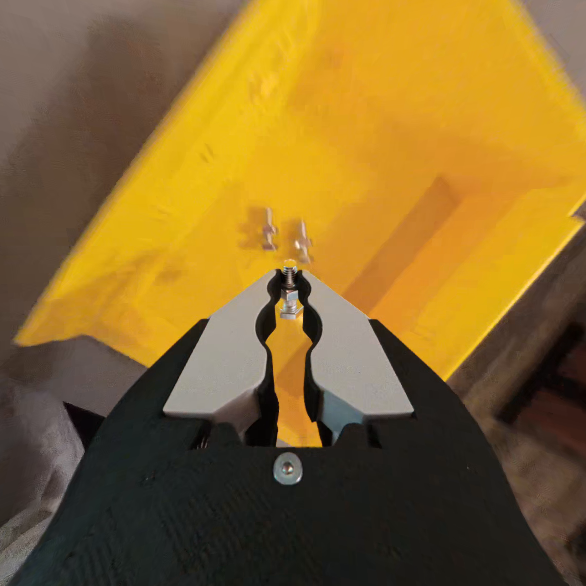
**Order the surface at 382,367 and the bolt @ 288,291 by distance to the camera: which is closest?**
the surface at 382,367

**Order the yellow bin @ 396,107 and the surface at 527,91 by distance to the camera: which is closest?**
the surface at 527,91

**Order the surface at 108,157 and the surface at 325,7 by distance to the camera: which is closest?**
the surface at 325,7

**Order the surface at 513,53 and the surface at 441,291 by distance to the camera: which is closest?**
the surface at 513,53

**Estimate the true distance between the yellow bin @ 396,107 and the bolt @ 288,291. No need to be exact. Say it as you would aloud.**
one hundred ninety millimetres

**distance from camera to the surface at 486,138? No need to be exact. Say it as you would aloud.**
one hundred eighty-six millimetres

